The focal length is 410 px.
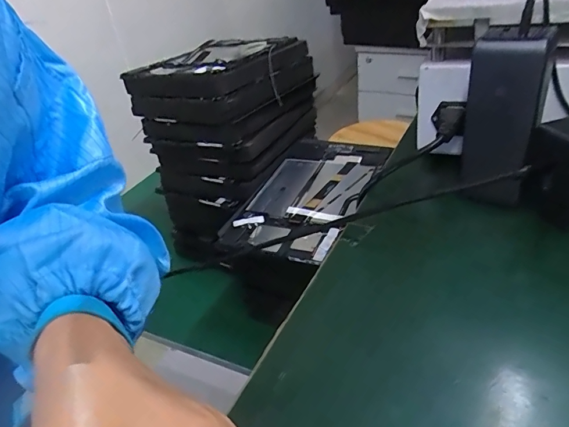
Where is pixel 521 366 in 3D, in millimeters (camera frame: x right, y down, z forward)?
(249, 161, 417)

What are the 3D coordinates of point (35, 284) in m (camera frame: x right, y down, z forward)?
(-0.131, 0.037, 0.223)

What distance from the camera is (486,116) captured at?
30.4 centimetres

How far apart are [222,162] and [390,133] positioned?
715mm

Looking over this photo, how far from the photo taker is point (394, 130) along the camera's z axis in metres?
1.118

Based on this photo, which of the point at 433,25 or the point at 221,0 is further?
the point at 221,0

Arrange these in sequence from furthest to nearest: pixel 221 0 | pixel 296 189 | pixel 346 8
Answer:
pixel 221 0 → pixel 346 8 → pixel 296 189

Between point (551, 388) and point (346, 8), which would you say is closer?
point (551, 388)

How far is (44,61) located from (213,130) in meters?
0.217

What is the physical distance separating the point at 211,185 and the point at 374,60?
40.71 inches

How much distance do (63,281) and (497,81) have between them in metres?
0.302

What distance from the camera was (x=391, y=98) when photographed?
141.9 centimetres

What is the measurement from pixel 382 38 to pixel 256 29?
0.718m

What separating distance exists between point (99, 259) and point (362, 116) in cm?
140.0

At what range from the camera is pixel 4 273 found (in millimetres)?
228

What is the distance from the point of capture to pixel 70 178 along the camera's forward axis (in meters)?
0.290

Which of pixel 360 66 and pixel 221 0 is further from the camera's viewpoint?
pixel 221 0

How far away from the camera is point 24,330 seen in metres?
0.226

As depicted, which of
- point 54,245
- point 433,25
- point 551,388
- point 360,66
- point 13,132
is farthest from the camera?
point 360,66

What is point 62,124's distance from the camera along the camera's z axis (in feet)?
1.083

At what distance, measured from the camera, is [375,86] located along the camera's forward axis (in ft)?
4.722

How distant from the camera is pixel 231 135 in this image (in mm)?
513

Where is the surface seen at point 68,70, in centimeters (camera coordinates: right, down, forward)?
(-16.7, -11.1, 32.7)
